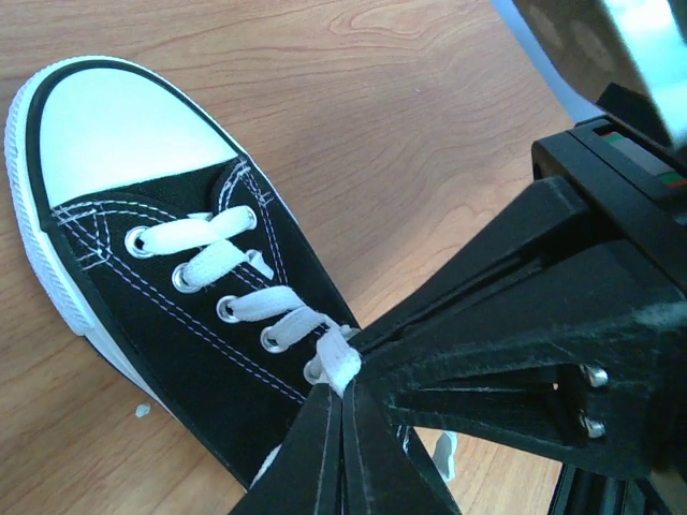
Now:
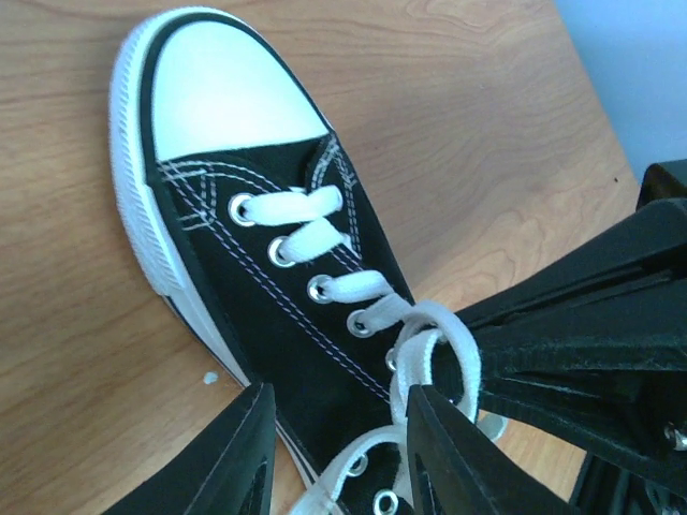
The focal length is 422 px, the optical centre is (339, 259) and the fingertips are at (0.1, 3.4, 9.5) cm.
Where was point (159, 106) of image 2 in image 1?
[46, 156]
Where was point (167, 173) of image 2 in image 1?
[60, 217]
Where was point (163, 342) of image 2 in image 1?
[89, 382]
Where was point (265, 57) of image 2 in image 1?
[159, 93]
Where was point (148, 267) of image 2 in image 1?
[61, 310]
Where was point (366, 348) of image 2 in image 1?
[283, 362]
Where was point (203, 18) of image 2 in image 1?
[87, 66]
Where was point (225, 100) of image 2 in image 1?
[115, 140]
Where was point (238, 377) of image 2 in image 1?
[163, 406]
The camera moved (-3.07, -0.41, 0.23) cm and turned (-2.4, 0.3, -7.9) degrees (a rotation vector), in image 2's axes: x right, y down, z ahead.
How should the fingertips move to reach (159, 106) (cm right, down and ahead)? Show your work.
In image 1: (46, 156)
Lens distortion: small
Without the rotation = (46, 156) rotated by (2.4, -0.3, 7.9) degrees = (57, 96)
Shift in x = 57 - 159 = -102 px
Pixels from centre = 57 - 339 = -282 px
Depth = (focal length × move right - pixels from centre × move ahead) / shift = (422 × (-3.07) - (-282) × 0.23) / (-102) = (-1295.54 - (-64.86)) / (-102) = -1230.68 / (-102) = 12.1 cm
Right of the camera = (x - centre x) × depth / focal length = (159 - 339) × 12.1 / 422 = -5.2 cm
Down from the camera = (y - centre y) × depth / focal length = (106 - 259) × 12.1 / 422 = -4.4 cm
Offset = (right, down, depth) - fingertips = (-5.2, -4.4, 12.1) - (0.1, 3.4, 9.5) = (-5.3, -7.8, 2.6) cm
Between the fingers? no
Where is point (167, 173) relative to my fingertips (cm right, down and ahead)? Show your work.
In image 1: (60, 217)
Lens distortion: small
Without the rotation = (60, 217) rotated by (2.4, -0.3, 7.9) degrees = (65, 160)
Shift in x = 65 - 167 = -102 px
Pixels from centre = 65 - 339 = -274 px
Depth = (focal length × move right - pixels from centre × move ahead) / shift = (422 × (-3.07) - (-274) × 0.23) / (-102) = (-1295.54 - (-63.02)) / (-102) = -1232.52 / (-102) = 12.1 cm
Right of the camera = (x - centre x) × depth / focal length = (167 - 339) × 12.1 / 422 = -4.9 cm
Down from the camera = (y - centre y) × depth / focal length = (173 - 259) × 12.1 / 422 = -2.5 cm
Offset = (right, down, depth) - fingertips = (-4.9, -2.5, 12.1) - (0.1, 3.4, 9.5) = (-5.0, -5.9, 2.6) cm
Between the fingers? no
